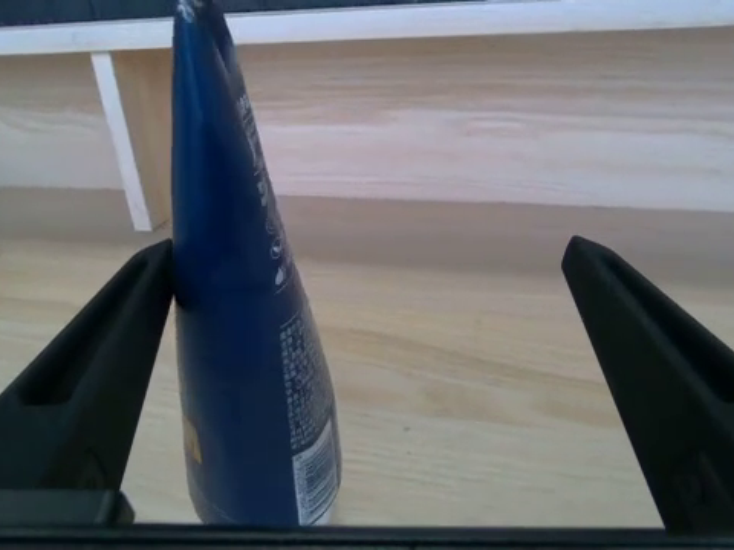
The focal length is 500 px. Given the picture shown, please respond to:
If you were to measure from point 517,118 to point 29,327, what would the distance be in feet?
1.390

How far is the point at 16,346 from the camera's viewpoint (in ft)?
1.048

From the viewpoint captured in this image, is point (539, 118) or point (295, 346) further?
point (539, 118)

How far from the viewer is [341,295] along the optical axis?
35.7 cm

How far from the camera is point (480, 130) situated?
1.509ft

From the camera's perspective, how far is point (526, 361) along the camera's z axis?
0.294 m

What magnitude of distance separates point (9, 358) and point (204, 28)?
313 mm

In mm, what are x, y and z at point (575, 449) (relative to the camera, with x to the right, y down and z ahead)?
(97, 82, 240)

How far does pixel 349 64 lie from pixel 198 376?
0.394 metres

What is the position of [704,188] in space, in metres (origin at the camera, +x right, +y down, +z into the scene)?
(0.293, -0.075, 0.450)

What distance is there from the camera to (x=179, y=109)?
96mm

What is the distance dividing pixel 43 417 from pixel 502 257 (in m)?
0.364

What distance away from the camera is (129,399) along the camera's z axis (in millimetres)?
90

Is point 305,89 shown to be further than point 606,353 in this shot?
Yes

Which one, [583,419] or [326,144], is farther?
[326,144]

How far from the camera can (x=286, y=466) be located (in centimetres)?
13.5

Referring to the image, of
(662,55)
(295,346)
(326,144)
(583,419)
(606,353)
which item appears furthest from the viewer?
(326,144)

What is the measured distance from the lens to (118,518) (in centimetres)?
5.9

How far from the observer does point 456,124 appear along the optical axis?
461 mm

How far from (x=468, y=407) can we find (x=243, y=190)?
0.651 feet

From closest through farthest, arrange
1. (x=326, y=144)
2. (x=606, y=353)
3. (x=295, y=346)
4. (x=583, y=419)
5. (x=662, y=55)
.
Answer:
(x=606, y=353)
(x=295, y=346)
(x=583, y=419)
(x=662, y=55)
(x=326, y=144)

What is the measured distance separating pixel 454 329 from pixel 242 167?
0.787 feet

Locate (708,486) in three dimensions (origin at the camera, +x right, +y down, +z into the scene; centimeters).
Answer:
(5.0, 3.1, 7.6)
